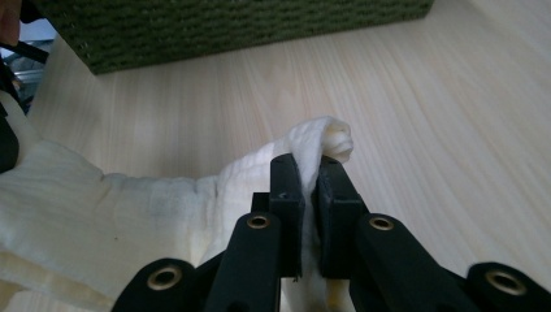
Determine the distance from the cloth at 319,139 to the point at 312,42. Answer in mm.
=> 245 mm
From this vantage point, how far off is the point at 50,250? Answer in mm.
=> 102 mm
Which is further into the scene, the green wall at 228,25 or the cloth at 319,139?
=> the green wall
